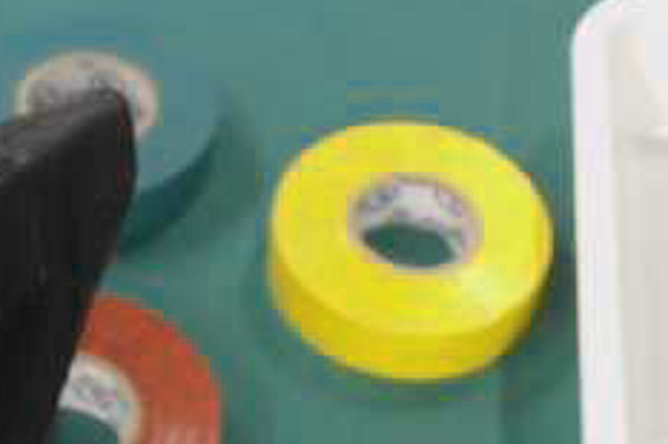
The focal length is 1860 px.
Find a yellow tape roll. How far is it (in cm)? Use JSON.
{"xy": [399, 319], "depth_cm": 45.3}
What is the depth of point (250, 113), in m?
0.520
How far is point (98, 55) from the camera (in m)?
0.504
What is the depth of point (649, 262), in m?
0.502
